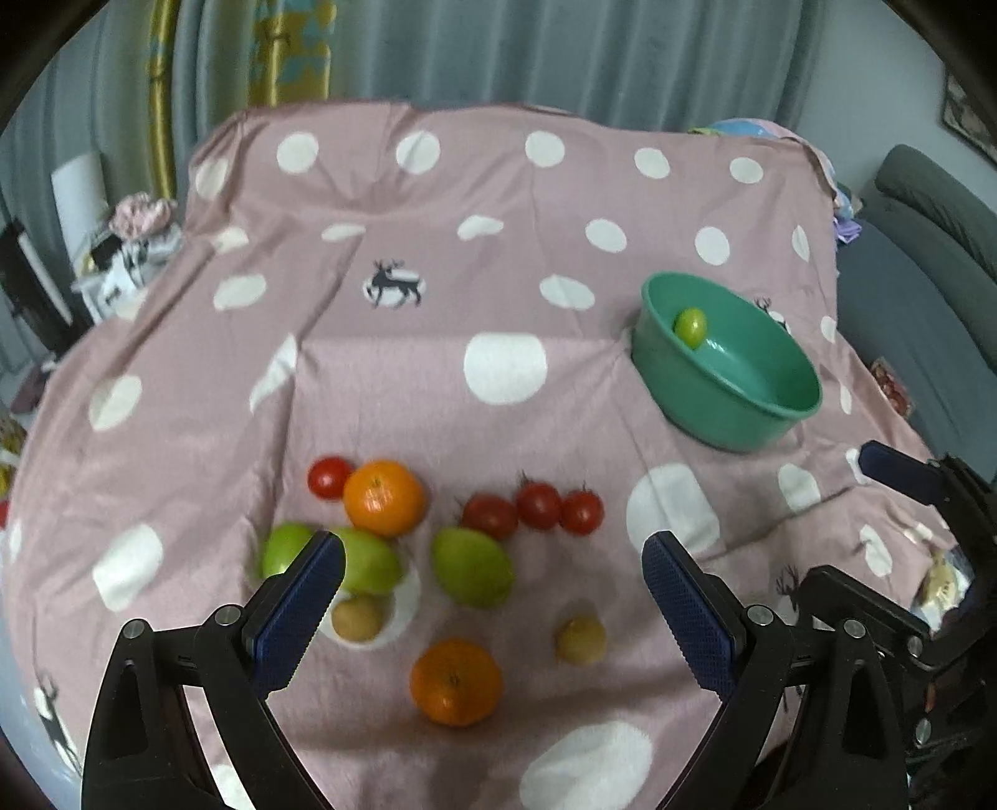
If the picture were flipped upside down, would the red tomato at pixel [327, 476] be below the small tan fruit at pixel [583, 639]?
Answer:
Yes.
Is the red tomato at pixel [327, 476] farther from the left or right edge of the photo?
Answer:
Right.
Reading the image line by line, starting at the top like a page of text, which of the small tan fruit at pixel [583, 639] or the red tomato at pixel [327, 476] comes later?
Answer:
The small tan fruit.
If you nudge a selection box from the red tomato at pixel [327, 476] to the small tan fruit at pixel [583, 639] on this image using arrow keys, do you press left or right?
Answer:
Right.
